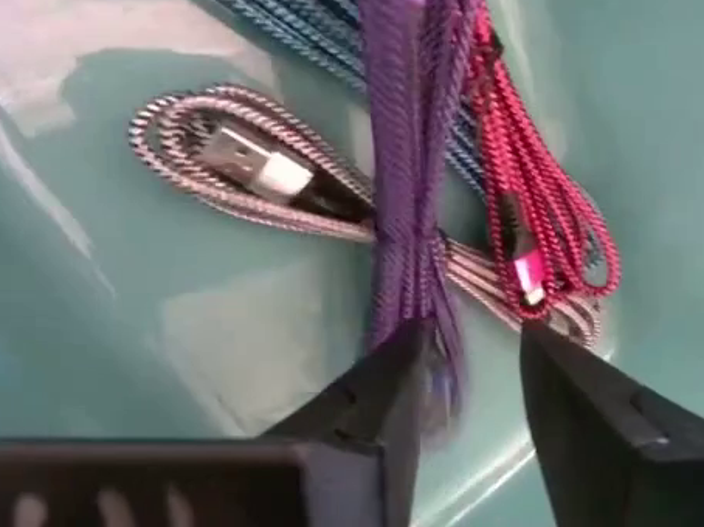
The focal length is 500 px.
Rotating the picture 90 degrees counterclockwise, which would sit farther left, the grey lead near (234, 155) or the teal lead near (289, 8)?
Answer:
the teal lead
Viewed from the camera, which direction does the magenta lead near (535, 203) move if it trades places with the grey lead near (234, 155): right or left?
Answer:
left
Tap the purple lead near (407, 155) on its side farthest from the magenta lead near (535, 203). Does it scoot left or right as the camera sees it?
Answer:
right
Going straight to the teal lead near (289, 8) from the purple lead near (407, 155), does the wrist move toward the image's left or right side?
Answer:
left
